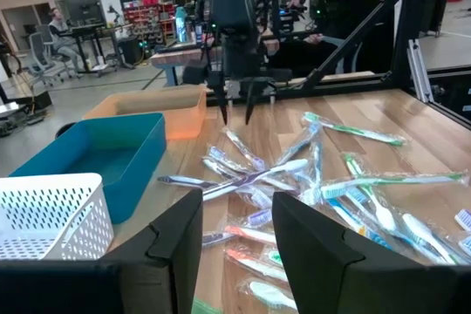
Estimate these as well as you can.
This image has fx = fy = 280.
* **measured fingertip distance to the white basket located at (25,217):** 37.7cm.
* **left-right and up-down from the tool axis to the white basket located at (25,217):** Left: 26.2cm, down: 14.6cm.
